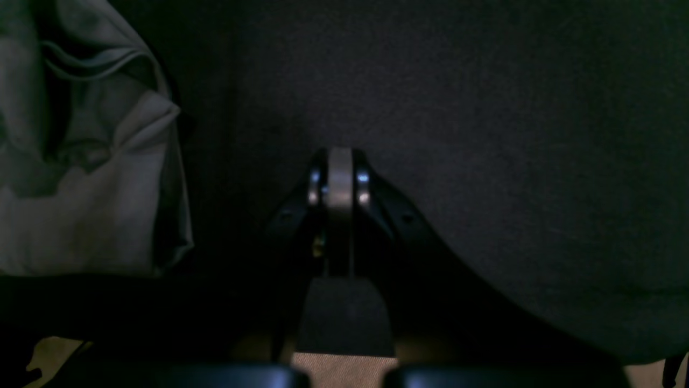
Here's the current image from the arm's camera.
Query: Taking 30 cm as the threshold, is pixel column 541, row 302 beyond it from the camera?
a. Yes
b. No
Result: b.
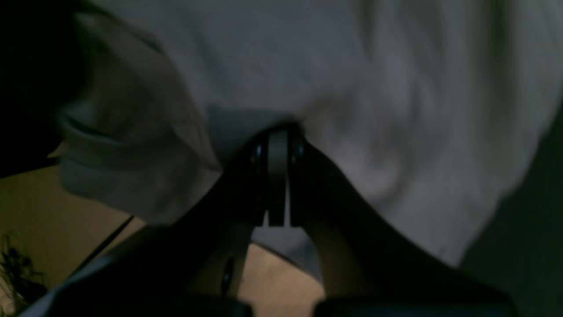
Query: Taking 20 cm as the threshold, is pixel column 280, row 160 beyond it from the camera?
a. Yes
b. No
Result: b.
